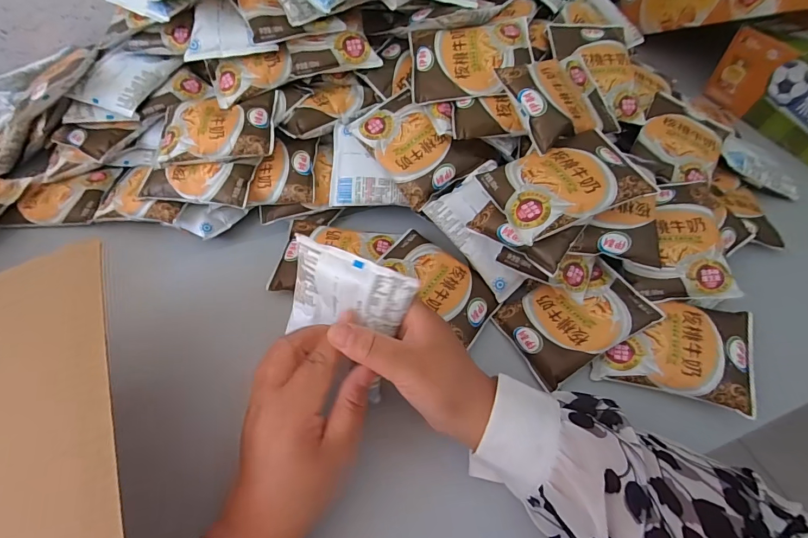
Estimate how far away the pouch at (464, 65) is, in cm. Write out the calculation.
Endpoints: (412, 69), (532, 53)
True size ≈ 13.1 cm
Size in pixels = √((532 - 412)² + (69 - 53)²) = 121 px
Focal length ≈ 410 px
Depth = focal length × true size / size in pixels = 410 × 13.1 / 121 = 44.4 cm
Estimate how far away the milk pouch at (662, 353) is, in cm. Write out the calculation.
Endpoints: (592, 366), (756, 405)
True size ≈ 15.6 cm
Size in pixels = √((756 - 592)² + (405 - 366)²) = 169 px
Depth = focal length × true size / size in pixels = 410 × 15.6 / 169 = 37.8 cm
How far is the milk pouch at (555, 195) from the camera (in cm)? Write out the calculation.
Endpoints: (489, 234), (642, 172)
True size ≈ 15.4 cm
Size in pixels = √((642 - 489)² + (234 - 172)²) = 165 px
Depth = focal length × true size / size in pixels = 410 × 15.4 / 165 = 38.3 cm
